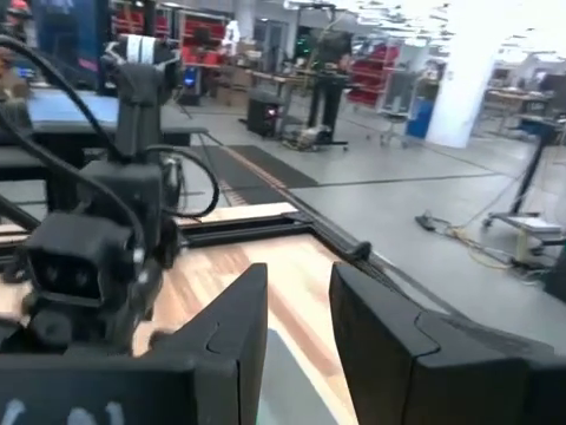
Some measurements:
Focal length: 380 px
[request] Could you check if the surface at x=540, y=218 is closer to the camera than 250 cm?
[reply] No
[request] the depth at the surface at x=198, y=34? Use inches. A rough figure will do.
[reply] The camera is 217 in from the surface at x=198, y=34.
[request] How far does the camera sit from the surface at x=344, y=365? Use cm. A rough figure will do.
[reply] Approximately 9 cm.
